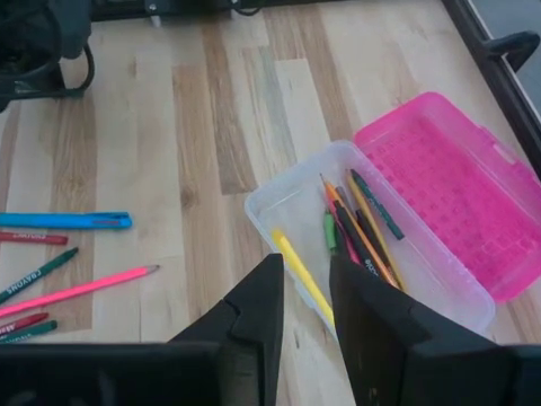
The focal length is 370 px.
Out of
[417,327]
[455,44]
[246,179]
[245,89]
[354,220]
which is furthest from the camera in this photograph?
[455,44]

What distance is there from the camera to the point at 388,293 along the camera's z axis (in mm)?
79

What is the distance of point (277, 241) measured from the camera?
357 millimetres

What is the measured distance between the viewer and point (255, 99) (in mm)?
446

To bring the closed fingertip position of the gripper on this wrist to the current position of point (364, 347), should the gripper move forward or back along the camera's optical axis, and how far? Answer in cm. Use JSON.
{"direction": "back", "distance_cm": 3.2}

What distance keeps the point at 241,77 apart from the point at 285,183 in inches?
6.84

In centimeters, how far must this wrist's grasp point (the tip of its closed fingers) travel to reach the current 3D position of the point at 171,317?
26.1

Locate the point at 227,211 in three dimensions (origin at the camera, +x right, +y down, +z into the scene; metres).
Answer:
(-0.045, 0.009, 0.382)

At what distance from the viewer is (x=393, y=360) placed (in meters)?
0.06

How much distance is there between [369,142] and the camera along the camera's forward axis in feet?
1.35

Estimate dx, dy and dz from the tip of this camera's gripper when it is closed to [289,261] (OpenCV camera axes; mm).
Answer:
(7, 36, 239)

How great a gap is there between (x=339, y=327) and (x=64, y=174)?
38.7 cm

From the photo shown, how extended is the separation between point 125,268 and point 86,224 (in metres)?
0.06

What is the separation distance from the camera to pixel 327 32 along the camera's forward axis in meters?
0.50

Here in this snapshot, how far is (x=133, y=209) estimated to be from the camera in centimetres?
37.9

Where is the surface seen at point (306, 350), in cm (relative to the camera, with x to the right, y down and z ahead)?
(3.2, 13.1, 32.6)

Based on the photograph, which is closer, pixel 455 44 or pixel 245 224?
pixel 245 224

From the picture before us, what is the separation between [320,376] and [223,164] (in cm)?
23.3

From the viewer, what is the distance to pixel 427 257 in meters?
0.35

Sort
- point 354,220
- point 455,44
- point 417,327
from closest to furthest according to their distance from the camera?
point 417,327 < point 354,220 < point 455,44

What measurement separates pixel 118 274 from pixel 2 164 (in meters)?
0.19

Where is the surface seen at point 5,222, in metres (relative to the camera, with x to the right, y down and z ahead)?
(-0.260, 0.019, 0.357)

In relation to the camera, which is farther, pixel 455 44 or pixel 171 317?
pixel 455 44

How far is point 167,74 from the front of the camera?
0.46 meters

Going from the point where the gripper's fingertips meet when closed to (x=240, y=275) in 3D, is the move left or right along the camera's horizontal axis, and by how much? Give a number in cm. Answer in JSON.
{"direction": "left", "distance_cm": 4.0}

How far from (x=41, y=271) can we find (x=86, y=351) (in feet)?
1.21
